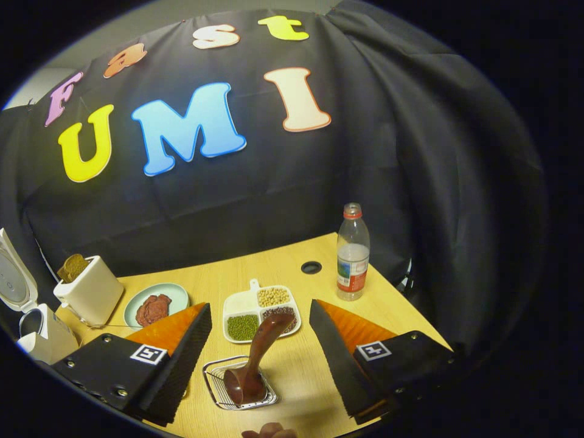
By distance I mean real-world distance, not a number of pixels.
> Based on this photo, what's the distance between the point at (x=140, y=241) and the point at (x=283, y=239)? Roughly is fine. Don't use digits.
Fifty-two centimetres.
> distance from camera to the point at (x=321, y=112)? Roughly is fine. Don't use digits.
Fifty-seven centimetres.
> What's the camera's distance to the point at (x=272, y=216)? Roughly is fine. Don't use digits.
Sixty-three centimetres.
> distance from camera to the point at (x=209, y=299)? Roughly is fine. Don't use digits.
Forty-one centimetres.
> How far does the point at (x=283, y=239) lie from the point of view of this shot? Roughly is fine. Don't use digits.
Sixty-seven centimetres.
